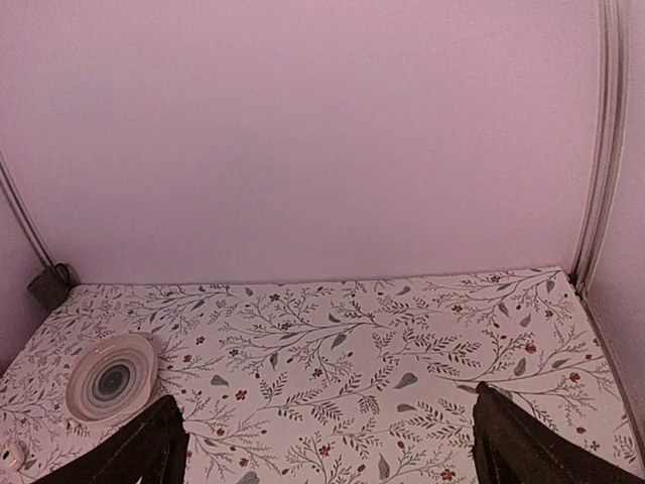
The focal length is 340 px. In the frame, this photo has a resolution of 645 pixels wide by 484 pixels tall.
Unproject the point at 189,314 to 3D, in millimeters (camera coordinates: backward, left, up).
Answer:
(-580, 242, -133)

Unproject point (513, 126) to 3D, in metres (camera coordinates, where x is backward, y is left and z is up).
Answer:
(-0.394, -0.252, 0.151)

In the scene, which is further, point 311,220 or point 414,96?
point 311,220

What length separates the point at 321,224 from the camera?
1.750 feet

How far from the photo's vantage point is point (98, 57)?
0.42m

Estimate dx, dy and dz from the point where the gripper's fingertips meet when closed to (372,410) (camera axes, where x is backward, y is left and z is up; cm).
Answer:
(-27.7, -5.6, -14.9)

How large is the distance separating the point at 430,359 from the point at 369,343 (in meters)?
0.09

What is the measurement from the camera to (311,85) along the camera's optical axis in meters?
0.42

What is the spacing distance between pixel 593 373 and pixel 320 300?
0.42m

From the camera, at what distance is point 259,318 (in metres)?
0.54

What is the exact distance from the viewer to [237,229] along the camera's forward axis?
56.6 centimetres

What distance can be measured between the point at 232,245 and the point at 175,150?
19.0cm

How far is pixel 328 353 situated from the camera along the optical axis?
0.46 meters

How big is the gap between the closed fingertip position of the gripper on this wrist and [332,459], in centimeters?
29.9

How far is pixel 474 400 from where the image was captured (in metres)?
0.35

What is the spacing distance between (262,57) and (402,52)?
180mm

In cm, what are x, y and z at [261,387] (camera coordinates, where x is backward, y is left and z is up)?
(-42.7, 8.4, -19.7)

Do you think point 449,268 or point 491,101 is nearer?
point 491,101

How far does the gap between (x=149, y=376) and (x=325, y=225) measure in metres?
0.35

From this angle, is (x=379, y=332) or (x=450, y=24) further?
(x=379, y=332)

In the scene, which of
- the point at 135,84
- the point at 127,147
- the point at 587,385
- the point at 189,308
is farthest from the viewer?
the point at 189,308

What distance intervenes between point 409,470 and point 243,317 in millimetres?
357

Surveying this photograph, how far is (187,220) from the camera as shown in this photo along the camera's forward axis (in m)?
0.57

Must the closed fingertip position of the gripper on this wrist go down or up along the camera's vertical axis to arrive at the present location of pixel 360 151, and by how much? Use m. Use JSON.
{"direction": "up", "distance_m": 0.173}

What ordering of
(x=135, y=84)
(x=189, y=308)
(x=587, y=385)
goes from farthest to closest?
(x=189, y=308) → (x=135, y=84) → (x=587, y=385)

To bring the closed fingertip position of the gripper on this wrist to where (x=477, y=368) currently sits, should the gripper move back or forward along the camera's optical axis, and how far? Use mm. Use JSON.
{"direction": "forward", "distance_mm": 291}

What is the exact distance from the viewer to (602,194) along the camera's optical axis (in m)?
0.39
